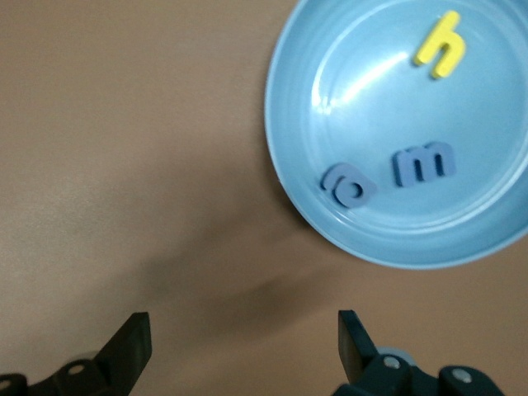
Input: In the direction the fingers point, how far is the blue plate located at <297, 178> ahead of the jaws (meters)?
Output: 0.046 m.
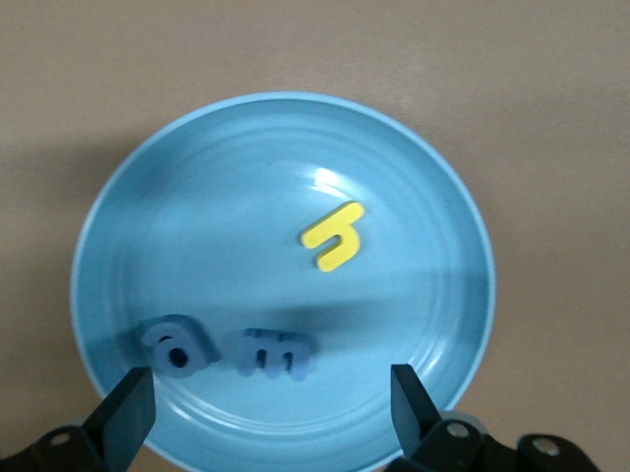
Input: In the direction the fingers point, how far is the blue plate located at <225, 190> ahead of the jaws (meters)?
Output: 0.041 m.
